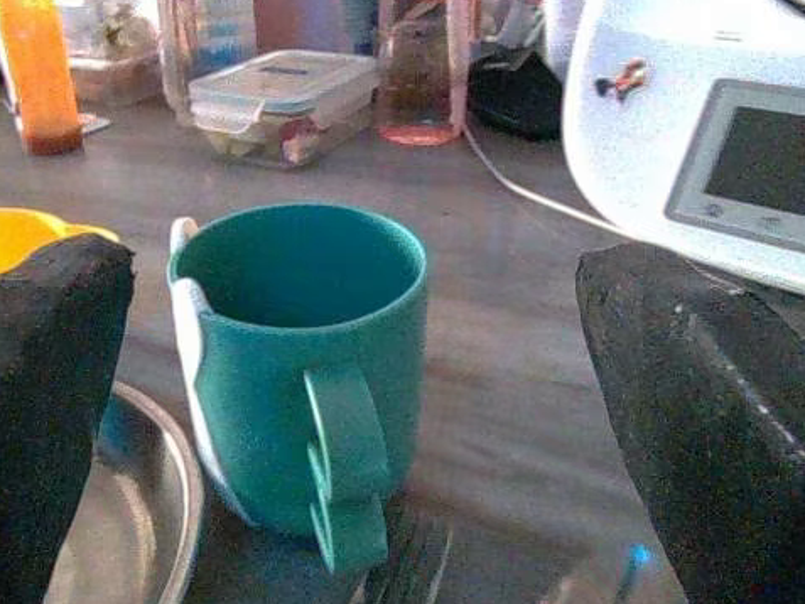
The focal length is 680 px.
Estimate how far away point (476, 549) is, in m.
0.215
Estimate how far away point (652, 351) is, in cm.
8.0
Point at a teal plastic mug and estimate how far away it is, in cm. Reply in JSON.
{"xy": [297, 297], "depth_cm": 24.8}
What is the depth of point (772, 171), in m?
0.330
